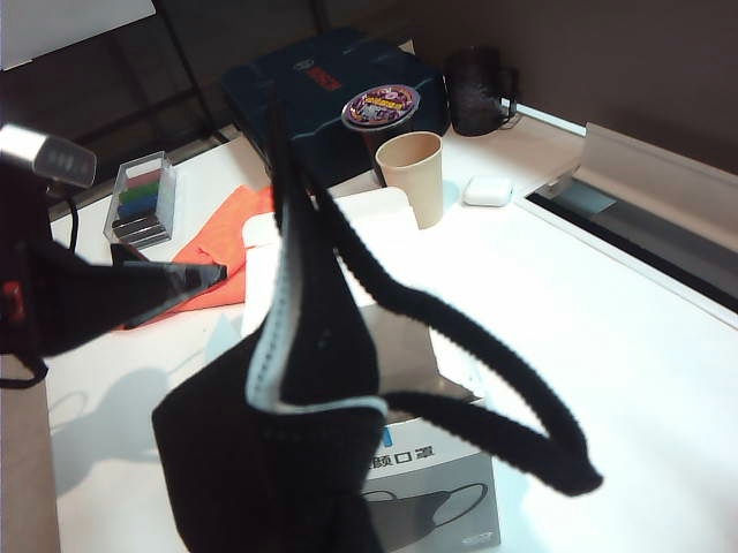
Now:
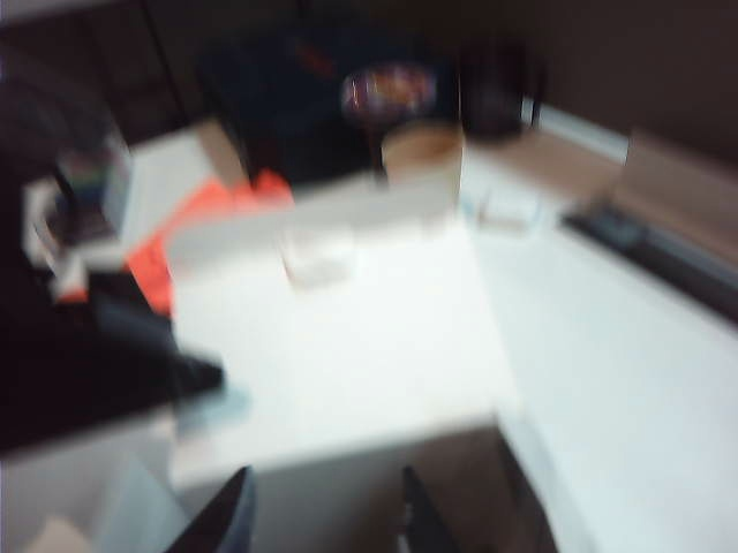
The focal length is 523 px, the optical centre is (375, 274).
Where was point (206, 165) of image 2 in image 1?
[237, 173]
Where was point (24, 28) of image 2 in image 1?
[63, 55]
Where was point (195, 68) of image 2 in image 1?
[222, 90]
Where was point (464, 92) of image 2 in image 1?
[449, 95]
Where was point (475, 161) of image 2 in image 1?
[462, 153]
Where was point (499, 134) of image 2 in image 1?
[481, 127]
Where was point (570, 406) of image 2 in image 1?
[523, 340]
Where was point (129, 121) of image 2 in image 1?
[163, 134]
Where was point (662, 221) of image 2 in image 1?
[613, 193]
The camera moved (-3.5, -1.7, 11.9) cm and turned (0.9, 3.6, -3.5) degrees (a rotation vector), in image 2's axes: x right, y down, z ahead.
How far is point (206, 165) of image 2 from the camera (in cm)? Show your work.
Match in image 1: (237, 173)
Lens distortion: small
Corrected for the turn = (237, 173) rotated by (-0.9, -3.6, 3.5) degrees = (208, 170)
Shift in y = 170 - 165 = 5 px, too small to triangulate
Depth ~ 72.3 cm
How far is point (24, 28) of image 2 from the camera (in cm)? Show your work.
Match in image 1: (63, 55)
Lens distortion: small
Corrected for the turn = (63, 55) rotated by (-0.9, -3.6, 3.5) degrees = (33, 36)
Shift in x = 33 - 24 = 9 px, too small to triangulate
Depth ~ 198.3 cm
